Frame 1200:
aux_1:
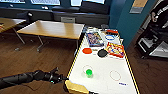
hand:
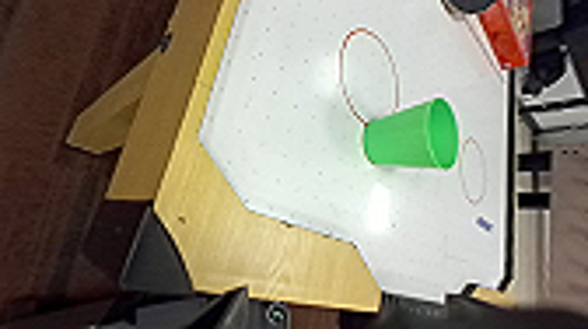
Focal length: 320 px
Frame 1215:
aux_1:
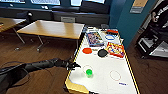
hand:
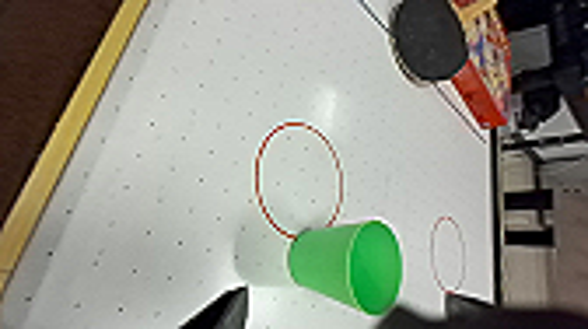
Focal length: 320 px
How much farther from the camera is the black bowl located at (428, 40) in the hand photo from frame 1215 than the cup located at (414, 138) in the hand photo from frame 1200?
189 mm

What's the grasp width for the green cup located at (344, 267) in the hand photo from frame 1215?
59 mm

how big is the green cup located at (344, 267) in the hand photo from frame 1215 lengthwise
102 mm

